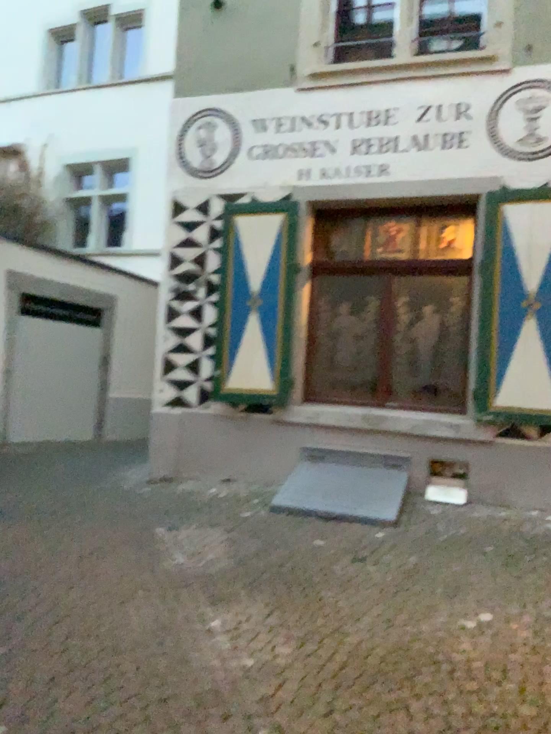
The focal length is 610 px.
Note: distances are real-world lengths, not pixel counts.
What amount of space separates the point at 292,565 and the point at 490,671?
1478 mm

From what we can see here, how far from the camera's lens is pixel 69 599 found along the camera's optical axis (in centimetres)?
309

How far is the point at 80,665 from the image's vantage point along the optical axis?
97.1 inches

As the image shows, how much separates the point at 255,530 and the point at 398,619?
1.61m

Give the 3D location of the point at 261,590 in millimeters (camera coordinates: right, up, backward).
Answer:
(-74, -1290, -3418)

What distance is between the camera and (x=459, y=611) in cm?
315

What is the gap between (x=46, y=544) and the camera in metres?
3.84

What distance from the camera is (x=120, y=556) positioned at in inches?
150

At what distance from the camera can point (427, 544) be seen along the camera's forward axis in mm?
4180

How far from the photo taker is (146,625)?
9.53ft

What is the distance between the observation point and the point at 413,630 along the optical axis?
2.94 m

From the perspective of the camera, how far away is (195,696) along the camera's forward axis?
234 centimetres

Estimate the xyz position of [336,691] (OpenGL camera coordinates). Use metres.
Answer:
(0.24, -1.31, -2.42)

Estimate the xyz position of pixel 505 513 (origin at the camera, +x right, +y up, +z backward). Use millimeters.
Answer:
(1821, -1219, -4848)
